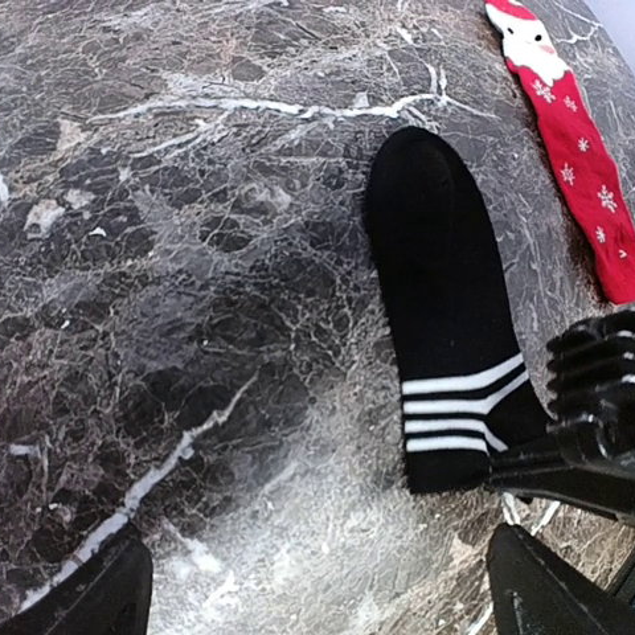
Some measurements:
> Mirror the photo across its vertical centre line. From the black sock at pixel (438, 298), which way is the red sock at pixel (573, 146) now, left or right?
left
> Turned a quarter turn clockwise, would the black sock at pixel (438, 298) sit above the red sock at pixel (573, 146) in the picture?
yes
